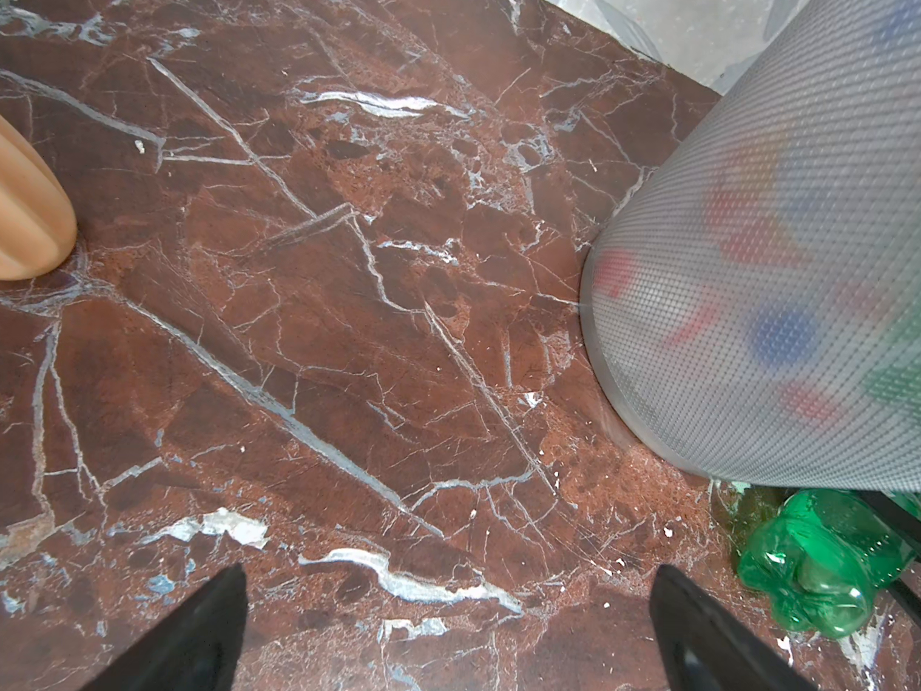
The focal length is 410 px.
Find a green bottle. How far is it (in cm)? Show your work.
Pixel: (823, 556)
Opposite edges: (773, 615), (872, 512)
Apparent span = √((872 - 773)² + (615 - 512)²) = 143 px
Real span ≈ 8.5 cm
Distance = focal length × real span / apparent span = 410 × 8.5 / 143 = 24.4 cm
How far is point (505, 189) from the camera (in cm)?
31.1
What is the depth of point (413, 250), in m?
0.276
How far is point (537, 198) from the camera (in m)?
0.318
